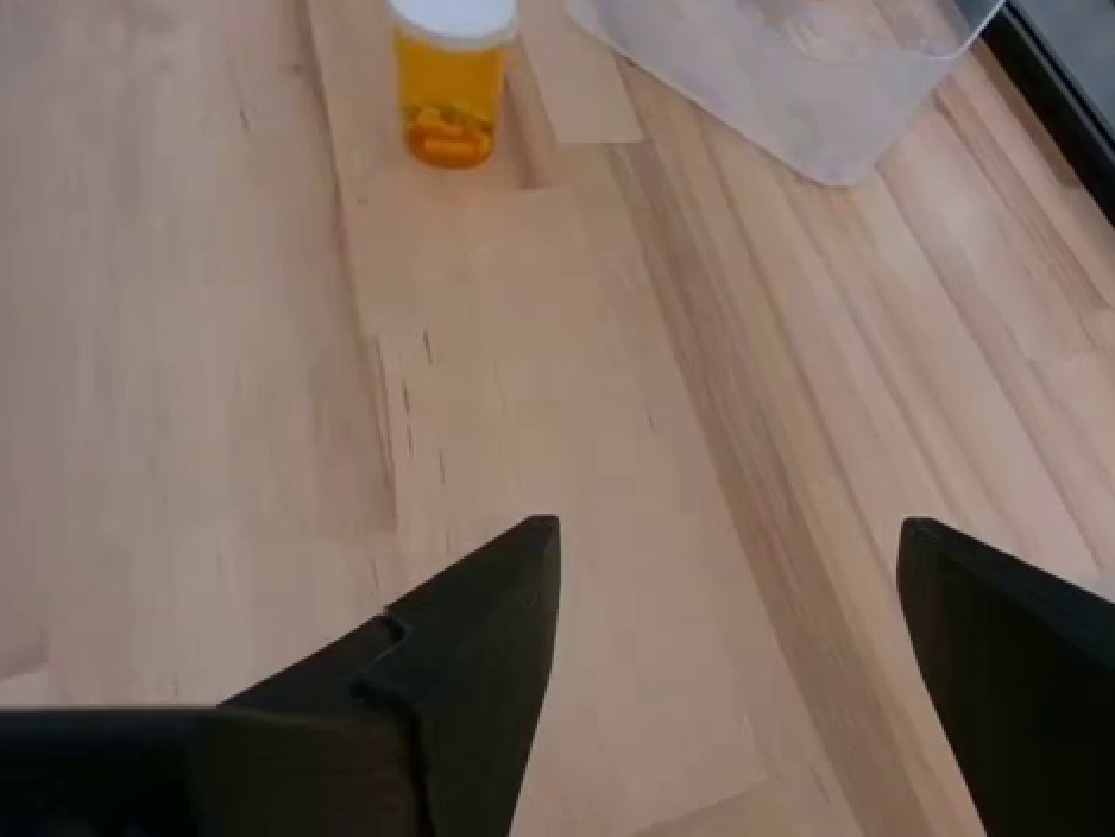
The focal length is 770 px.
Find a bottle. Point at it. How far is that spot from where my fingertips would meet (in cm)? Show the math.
Where the fingertips would meet: pixel (744, 547), depth ≈ 10.9 cm
Bottle: pixel (443, 103), depth ≈ 29.3 cm
Ahead = object depth − fingertip depth = 29.3 − 10.9 = 18.4 cm
Right of the fingertips ≈ -9.7 cm
Down from the fingertips ≈ -13.8 cm
Distance = √(ahead² + right² + down²) = √(18.4² + (-9.7)² + (-13.8)²) = 25.0 cm
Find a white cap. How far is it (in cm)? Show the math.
Position in the image: (474, 24)
Edges: (393, 16), (517, 16)
Apparent span = 517 − 393 = 124 px
Actual span ≈ 4.2 cm
Distance from the camera = focal length × actual span / apparent span = 770 × 4.2 / 124 = 26.1 cm
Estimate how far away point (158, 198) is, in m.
0.28
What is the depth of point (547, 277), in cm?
30.5
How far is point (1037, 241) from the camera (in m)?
0.40
